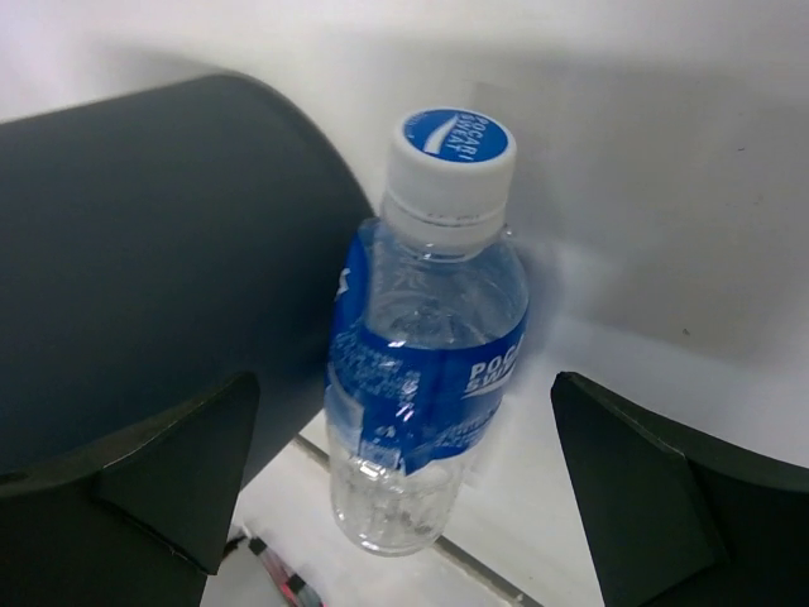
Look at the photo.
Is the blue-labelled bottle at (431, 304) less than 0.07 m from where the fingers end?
yes

